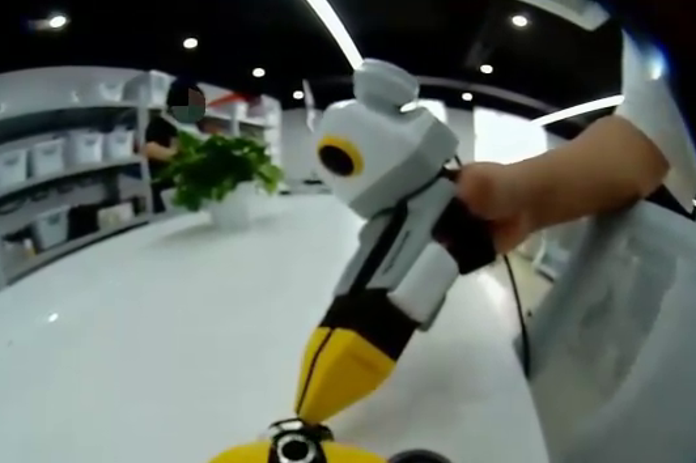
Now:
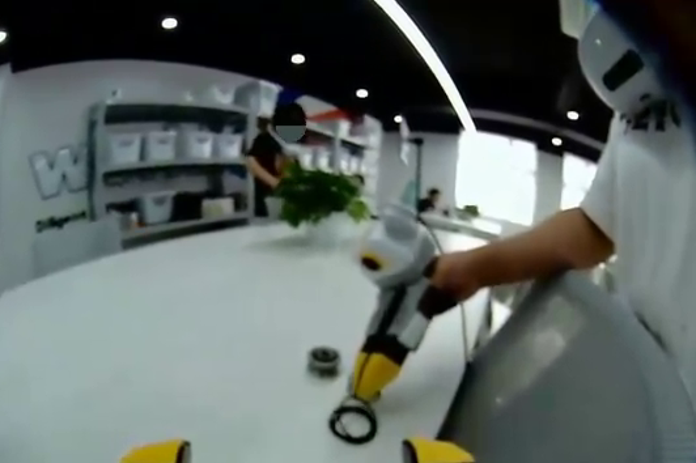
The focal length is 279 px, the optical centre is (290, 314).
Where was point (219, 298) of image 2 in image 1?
[89, 333]
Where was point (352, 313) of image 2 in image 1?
[307, 312]
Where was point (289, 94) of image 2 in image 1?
[182, 83]
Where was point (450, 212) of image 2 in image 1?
hidden
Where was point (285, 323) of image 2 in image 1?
[195, 362]
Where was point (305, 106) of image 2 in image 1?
[199, 93]
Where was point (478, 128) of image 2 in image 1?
hidden
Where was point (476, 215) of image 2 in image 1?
hidden
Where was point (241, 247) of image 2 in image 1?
[133, 250]
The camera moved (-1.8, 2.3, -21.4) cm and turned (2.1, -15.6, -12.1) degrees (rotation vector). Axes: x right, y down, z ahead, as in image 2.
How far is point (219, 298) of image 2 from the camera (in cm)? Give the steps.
Same point in image 1: (89, 333)
Lens distortion: too large to triangulate
Depth ≈ 53.5 cm
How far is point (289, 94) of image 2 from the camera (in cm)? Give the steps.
Same point in image 1: (182, 83)
Lens distortion: too large to triangulate
Depth ≈ 289.1 cm
